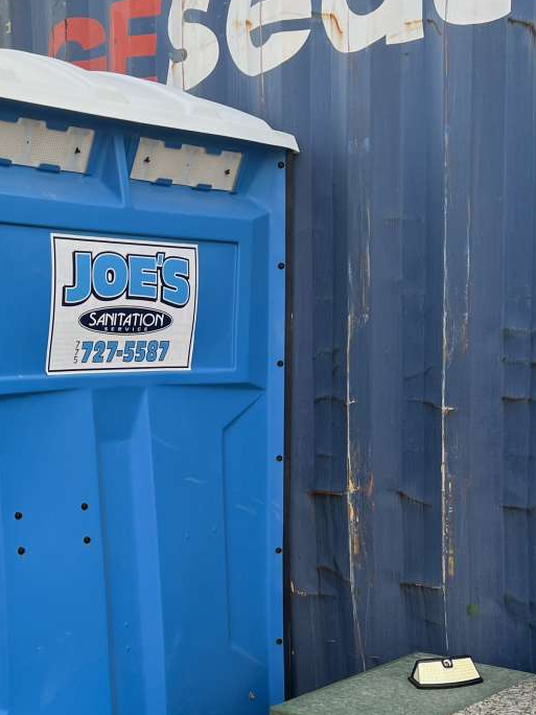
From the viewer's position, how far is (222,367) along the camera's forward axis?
119 inches

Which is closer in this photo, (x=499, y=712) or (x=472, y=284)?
(x=499, y=712)

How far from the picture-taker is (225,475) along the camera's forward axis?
305 centimetres

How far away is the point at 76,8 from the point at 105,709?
7.75ft

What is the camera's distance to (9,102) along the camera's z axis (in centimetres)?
248

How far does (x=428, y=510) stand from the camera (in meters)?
3.02

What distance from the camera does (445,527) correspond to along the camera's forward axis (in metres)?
2.98

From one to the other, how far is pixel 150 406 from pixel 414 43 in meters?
1.14

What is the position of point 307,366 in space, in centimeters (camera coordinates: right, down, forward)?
(11, 3, 329)

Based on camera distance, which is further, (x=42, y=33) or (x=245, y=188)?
(x=42, y=33)

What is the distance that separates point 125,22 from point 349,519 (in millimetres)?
1755

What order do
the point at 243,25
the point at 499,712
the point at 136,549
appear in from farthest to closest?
1. the point at 243,25
2. the point at 136,549
3. the point at 499,712

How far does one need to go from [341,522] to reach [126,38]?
171cm

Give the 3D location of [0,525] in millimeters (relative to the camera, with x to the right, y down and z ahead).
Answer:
(-592, 370, 2504)

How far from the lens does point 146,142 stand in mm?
2802

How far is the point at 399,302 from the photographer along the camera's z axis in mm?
3081

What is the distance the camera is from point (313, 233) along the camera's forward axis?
3.26 m

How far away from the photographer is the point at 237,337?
3.08 meters

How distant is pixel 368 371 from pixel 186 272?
0.59 metres

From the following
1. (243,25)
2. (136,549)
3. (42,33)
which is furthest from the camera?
(42,33)

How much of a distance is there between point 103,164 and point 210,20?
1005 millimetres

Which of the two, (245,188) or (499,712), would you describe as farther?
(245,188)

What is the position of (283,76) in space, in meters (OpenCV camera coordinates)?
(0.04, -0.78, 3.35)
